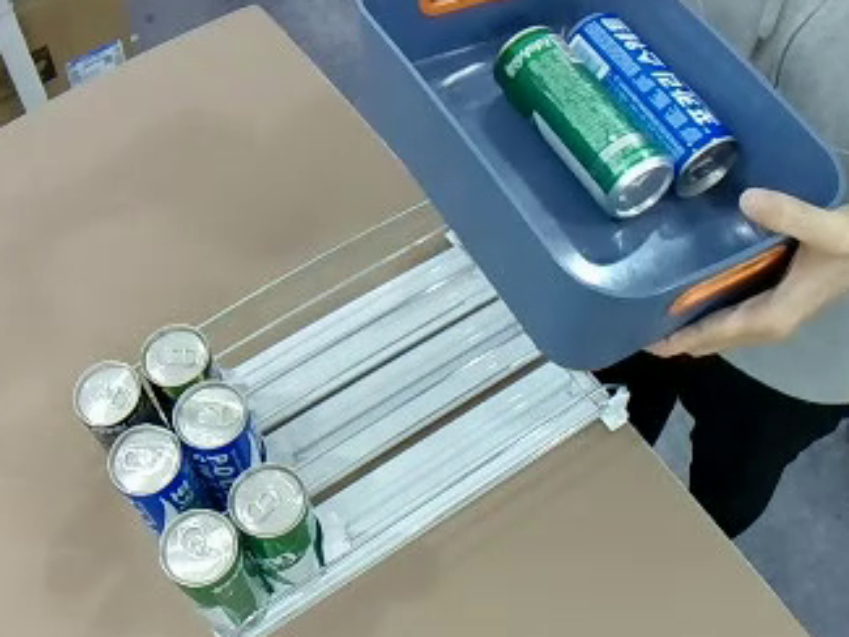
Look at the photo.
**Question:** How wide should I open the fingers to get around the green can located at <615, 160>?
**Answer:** I'd estimate 0.048 meters.

